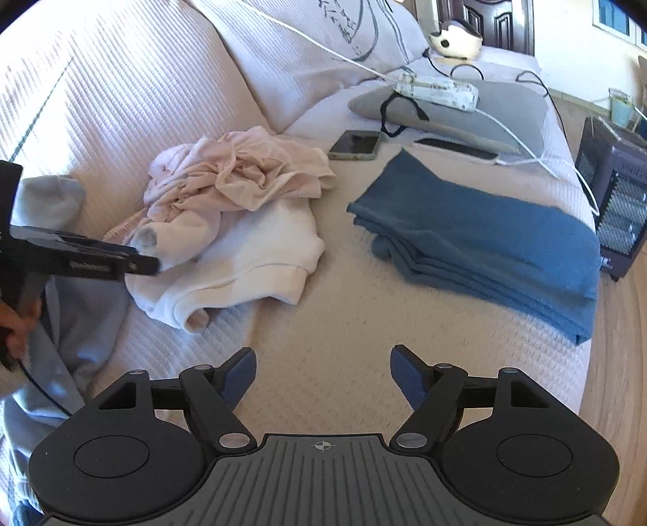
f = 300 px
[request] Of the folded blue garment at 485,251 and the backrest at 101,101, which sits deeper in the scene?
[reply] the backrest
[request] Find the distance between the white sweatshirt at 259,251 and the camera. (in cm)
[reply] 32.3cm
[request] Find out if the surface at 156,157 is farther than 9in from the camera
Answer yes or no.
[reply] yes
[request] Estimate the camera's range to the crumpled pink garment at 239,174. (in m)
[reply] 0.364m
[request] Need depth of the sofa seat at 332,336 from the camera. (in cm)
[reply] 27.3cm
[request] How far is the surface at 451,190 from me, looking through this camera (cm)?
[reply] 29.4cm
